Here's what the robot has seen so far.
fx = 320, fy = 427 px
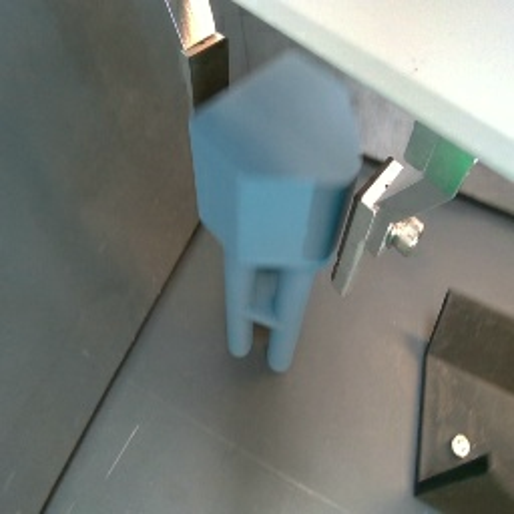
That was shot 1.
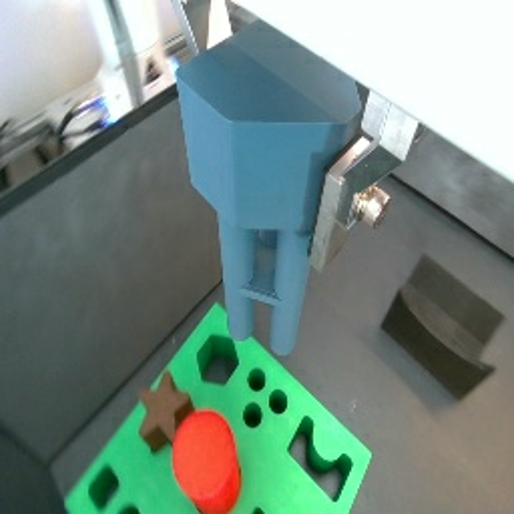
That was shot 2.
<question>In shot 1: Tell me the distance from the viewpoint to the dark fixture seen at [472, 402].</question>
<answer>8.8 in</answer>
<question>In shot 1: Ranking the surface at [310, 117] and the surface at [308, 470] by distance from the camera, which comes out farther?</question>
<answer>the surface at [308, 470]</answer>
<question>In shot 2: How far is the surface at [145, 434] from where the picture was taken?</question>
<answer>11.8 in</answer>
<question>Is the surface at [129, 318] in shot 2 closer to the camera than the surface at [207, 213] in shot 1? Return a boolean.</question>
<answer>false</answer>
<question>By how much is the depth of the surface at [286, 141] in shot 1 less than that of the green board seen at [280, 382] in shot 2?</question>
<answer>10.0 in</answer>
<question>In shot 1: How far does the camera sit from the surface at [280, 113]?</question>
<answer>5.0 in</answer>
